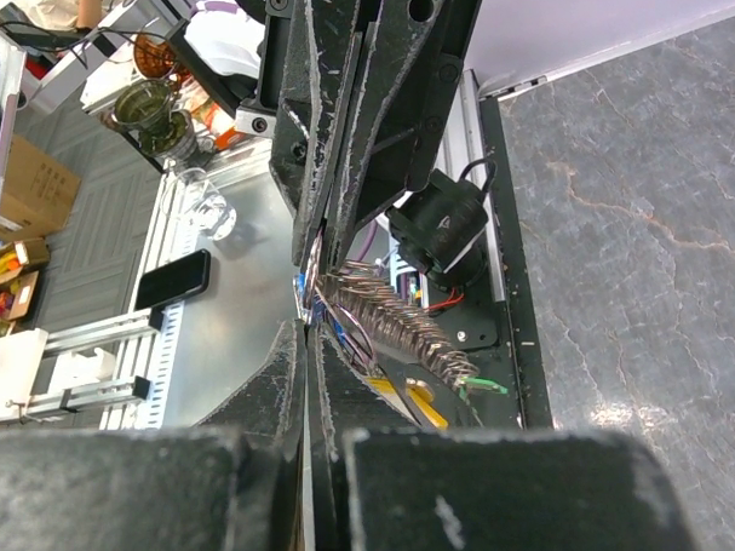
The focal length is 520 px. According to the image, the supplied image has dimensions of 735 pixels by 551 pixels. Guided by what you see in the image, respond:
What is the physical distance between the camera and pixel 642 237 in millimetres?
539

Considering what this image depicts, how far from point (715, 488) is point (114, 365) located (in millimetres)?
750

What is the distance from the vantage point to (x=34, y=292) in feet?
8.033

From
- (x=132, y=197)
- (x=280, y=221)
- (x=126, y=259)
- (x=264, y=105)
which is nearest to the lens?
(x=264, y=105)

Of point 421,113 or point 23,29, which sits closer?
point 421,113

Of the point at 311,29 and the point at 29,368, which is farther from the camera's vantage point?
the point at 29,368

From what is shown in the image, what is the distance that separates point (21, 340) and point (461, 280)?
0.738 m

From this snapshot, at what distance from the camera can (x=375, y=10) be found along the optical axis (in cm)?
15.3

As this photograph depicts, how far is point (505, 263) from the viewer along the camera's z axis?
0.595 m

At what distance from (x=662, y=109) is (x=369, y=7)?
552 mm

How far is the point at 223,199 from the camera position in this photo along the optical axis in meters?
0.807

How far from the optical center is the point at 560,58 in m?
0.698

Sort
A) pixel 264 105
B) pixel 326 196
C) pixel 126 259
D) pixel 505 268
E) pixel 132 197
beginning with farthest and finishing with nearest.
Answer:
pixel 132 197
pixel 126 259
pixel 505 268
pixel 264 105
pixel 326 196

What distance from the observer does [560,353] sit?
52.1cm

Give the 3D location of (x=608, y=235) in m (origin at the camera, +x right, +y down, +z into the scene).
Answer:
(0.243, -0.041, 0.555)

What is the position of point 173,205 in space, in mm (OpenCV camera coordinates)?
(-347, -126, 902)

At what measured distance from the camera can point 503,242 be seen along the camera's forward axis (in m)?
0.605

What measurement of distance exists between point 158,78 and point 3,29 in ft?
1.431

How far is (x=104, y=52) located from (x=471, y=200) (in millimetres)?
498

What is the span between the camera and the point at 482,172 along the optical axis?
65.9 cm

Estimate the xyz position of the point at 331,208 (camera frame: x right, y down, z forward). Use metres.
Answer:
(-0.009, -0.017, 0.132)

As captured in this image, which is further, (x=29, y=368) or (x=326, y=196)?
(x=29, y=368)

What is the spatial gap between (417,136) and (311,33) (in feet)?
0.185
